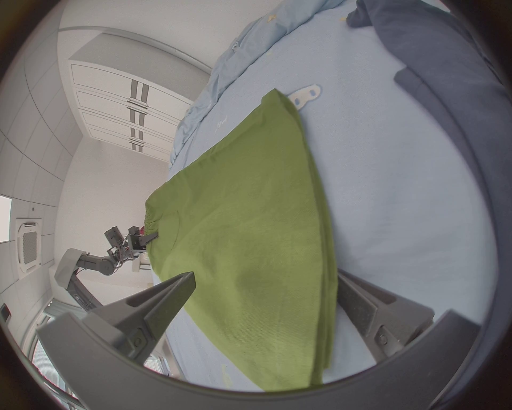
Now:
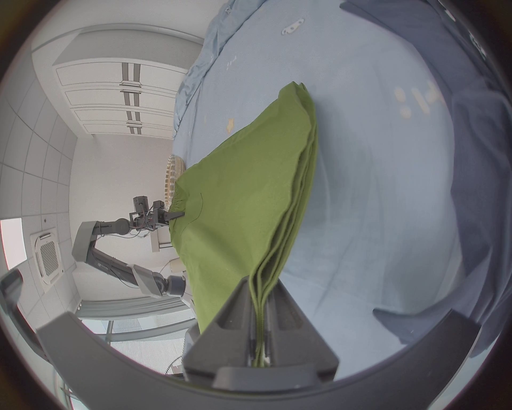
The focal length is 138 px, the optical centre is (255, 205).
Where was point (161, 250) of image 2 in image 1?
[140, 271]
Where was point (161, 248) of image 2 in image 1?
[141, 269]
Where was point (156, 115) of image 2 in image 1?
[158, 139]
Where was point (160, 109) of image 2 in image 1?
[163, 134]
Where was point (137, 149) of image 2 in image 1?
[135, 166]
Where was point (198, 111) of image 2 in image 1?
[186, 163]
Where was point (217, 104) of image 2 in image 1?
hidden
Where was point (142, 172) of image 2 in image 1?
[135, 189]
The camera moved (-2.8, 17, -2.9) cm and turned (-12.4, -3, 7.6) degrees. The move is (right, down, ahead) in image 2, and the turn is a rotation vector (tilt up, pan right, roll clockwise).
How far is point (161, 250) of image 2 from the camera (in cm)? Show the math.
Match in image 1: (140, 271)
Lens distortion: too large to triangulate
Estimated depth: about 289.2 cm
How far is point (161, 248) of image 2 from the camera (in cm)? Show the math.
Match in image 1: (141, 269)
Lens distortion: too large to triangulate
Estimated depth: about 289.8 cm
